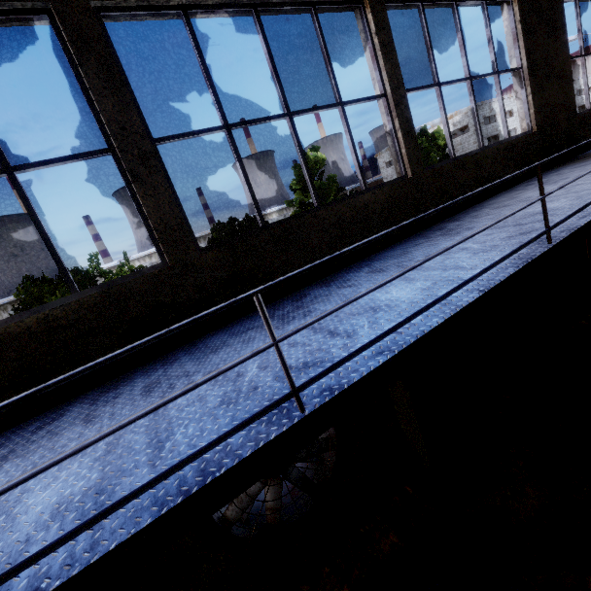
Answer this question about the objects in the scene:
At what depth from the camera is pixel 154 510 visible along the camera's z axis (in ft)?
4.18

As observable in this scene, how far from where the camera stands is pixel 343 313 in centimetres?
277

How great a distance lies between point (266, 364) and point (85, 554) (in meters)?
1.36

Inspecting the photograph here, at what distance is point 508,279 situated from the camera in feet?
7.51

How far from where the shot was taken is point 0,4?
2832 millimetres

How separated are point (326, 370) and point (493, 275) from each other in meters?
1.66

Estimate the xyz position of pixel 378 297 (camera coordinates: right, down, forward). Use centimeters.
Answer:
(76, 3, 284)

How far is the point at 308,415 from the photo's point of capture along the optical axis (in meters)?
1.54

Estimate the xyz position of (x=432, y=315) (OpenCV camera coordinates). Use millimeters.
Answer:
(928, 139, 2107)

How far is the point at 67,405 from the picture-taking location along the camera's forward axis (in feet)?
9.89

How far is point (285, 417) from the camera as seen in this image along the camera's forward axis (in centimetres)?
158

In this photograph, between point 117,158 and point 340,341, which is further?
point 117,158

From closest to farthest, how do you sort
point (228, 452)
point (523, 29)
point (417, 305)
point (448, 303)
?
point (228, 452) < point (448, 303) < point (417, 305) < point (523, 29)

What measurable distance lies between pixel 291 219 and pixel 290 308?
1409 mm

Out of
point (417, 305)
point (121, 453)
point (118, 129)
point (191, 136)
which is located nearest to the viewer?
point (121, 453)

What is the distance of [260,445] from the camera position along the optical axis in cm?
143

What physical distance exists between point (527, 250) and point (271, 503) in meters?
4.32

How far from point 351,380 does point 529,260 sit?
6.01 feet

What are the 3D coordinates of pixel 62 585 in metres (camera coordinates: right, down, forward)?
(-0.83, 1.04, 1.10)

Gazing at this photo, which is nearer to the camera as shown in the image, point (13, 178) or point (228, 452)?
point (228, 452)

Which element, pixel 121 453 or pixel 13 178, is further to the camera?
pixel 13 178

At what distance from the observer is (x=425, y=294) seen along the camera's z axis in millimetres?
2525

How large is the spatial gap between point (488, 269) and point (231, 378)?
2.00m
